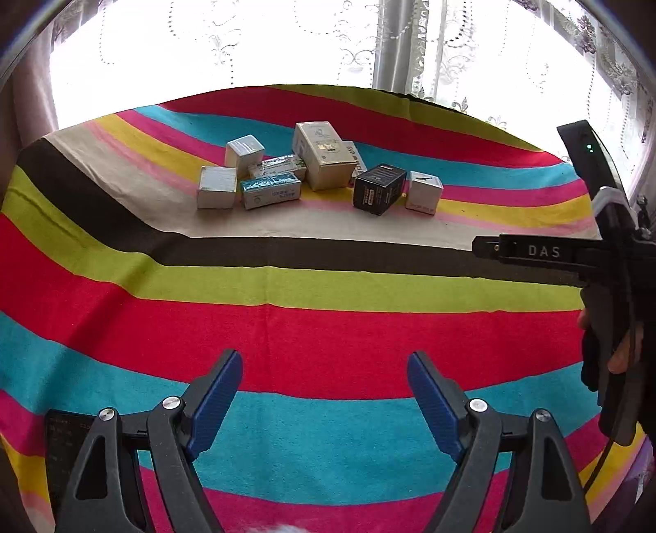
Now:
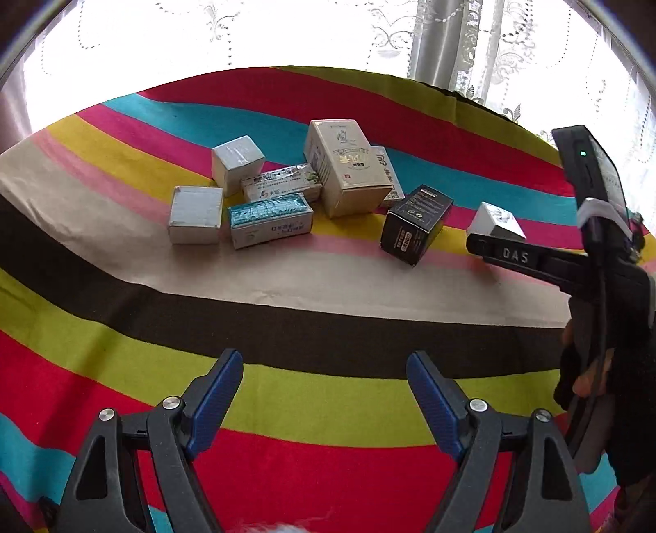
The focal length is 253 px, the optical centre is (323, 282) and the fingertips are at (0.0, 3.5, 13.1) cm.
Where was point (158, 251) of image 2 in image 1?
[186, 213]
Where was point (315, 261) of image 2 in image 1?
[304, 215]
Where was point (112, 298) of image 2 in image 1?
[153, 239]
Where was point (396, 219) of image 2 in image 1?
[361, 182]
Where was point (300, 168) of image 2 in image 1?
[290, 157]
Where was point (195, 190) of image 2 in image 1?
[216, 169]
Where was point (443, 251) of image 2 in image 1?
[402, 207]
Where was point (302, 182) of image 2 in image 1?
[292, 166]
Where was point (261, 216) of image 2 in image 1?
[264, 185]
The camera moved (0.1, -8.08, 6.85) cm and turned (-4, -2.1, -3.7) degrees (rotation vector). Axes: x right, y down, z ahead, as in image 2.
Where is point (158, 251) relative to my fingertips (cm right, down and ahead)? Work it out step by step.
Same point in image 1: (186, 213)
Lens distortion: too large to triangulate
Estimated depth ≈ 18.6 cm
Right of the camera ≈ -14.5 cm
Down from the camera ≈ -2.7 cm
Offset = (right, down, depth) − fingertips = (-14.5, -2.7, 18.6) − (0.0, 3.5, 13.1) = (-14.5, -6.2, 5.5) cm
Would closing now pinch that exact spot? no
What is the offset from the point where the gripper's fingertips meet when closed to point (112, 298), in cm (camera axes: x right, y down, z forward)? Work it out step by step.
Same point in image 1: (153, 239)
Lens distortion: too large to triangulate
Estimated depth ≈ 14.5 cm
Right of the camera ≈ -16.3 cm
Down from the camera ≈ 1.2 cm
Offset = (right, down, depth) − fingertips = (-16.3, 1.2, 14.5) − (0.0, 3.5, 13.1) = (-16.3, -2.3, 1.4) cm
Would closing now pinch that exact spot? no
